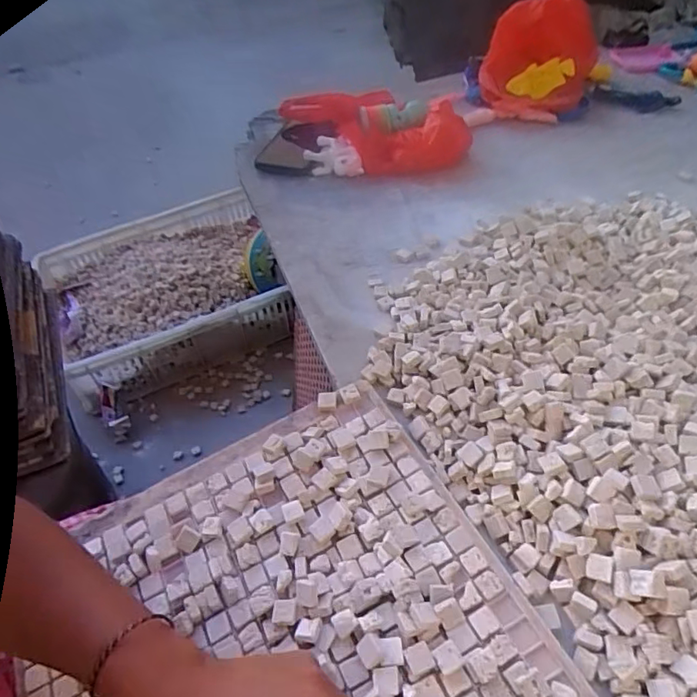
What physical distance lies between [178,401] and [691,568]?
943 millimetres

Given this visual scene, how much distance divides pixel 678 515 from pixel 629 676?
0.363ft

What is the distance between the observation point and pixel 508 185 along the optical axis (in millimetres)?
709

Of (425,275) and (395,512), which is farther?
(425,275)

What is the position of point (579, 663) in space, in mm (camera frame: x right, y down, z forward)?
(147, 201, 348)

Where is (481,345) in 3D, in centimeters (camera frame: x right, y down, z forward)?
(12.1, -0.3, 49.8)

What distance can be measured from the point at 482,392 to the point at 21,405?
18.31 inches

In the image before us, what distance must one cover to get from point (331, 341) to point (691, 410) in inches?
12.48

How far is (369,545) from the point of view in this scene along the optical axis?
1.302 ft

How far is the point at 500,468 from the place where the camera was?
1.393ft

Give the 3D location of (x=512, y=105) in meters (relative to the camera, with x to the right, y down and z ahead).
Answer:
(0.247, -0.366, 0.819)

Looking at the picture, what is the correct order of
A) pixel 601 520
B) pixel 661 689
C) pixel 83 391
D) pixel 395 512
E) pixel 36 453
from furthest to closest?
pixel 83 391, pixel 36 453, pixel 395 512, pixel 601 520, pixel 661 689

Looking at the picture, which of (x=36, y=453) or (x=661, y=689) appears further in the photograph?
(x=36, y=453)

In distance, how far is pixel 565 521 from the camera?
38.9cm

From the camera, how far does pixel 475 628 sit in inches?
13.98

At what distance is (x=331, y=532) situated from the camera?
0.406m

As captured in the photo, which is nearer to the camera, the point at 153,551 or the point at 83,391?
the point at 153,551

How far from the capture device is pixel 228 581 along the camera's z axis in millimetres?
389

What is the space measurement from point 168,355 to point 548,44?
0.847m

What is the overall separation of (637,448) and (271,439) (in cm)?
28.6

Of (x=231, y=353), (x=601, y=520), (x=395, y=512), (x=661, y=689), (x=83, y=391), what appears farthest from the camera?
(x=231, y=353)

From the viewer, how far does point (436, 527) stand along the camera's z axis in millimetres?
405

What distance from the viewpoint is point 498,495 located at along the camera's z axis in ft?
1.366
